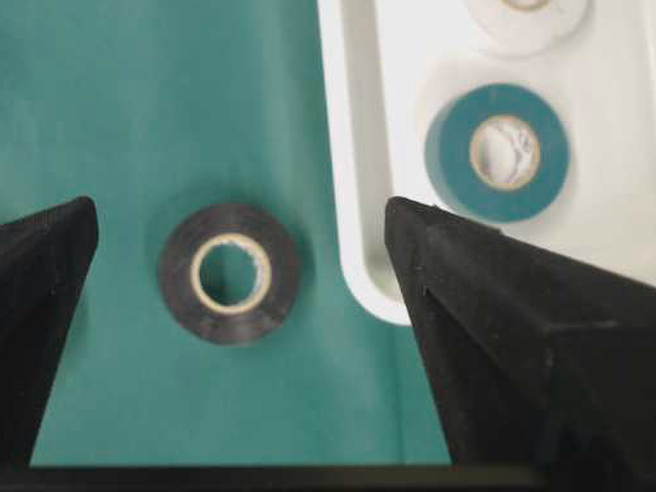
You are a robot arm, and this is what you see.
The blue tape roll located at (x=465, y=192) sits 0.409m from the camera.
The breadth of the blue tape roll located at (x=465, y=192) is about 0.073m.
